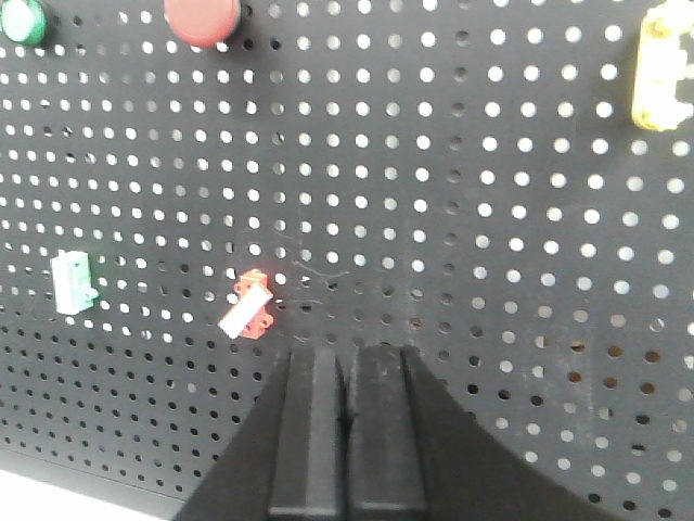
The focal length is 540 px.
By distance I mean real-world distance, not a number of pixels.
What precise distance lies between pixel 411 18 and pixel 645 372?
0.667ft

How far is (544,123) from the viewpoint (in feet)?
0.81

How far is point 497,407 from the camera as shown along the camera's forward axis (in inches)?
11.31

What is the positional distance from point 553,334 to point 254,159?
7.25 inches

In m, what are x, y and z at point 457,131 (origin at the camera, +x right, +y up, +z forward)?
(0.055, 0.055, 0.262)

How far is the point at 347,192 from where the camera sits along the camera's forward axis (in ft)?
0.94

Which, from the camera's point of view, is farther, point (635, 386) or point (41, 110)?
point (41, 110)

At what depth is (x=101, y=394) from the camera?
1.260 feet

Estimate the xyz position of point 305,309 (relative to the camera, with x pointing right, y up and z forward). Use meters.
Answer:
(-0.023, -0.039, 0.315)

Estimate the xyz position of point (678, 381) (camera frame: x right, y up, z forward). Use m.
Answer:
(0.157, -0.065, 0.255)

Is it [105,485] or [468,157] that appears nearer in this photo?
[468,157]

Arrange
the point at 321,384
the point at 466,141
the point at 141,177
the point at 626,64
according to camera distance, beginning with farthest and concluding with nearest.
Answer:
the point at 141,177, the point at 466,141, the point at 626,64, the point at 321,384

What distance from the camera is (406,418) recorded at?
3.43 inches

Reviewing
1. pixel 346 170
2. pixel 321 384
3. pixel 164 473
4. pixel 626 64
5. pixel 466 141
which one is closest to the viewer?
pixel 321 384

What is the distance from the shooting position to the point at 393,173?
10.97 inches

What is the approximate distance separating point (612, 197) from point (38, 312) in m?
0.37

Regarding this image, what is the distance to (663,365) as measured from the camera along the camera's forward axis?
255 millimetres

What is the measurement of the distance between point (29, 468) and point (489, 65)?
447 mm

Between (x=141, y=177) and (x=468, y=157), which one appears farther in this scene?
(x=141, y=177)

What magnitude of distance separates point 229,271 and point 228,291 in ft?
0.04

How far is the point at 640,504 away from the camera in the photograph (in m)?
0.27

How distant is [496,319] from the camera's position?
278 millimetres

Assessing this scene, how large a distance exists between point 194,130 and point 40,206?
0.452 ft
